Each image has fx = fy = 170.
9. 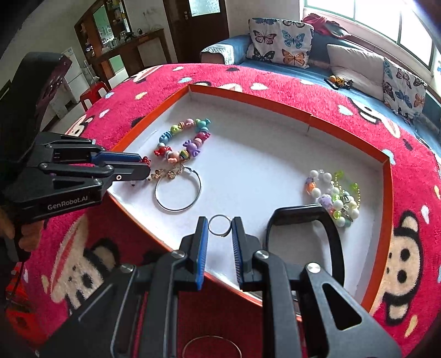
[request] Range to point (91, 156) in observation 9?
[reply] 13 cm
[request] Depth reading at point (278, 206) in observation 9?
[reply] 14 cm
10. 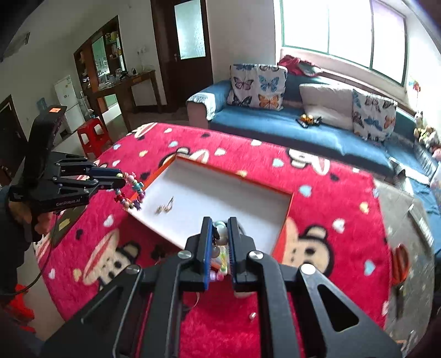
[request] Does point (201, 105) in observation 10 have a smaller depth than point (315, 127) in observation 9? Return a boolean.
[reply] False
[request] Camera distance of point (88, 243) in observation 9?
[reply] 14 cm
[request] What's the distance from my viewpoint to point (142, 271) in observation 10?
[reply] 6 cm
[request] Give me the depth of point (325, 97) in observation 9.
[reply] 24 cm
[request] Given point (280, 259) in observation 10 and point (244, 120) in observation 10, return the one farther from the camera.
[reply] Point (244, 120) in observation 10
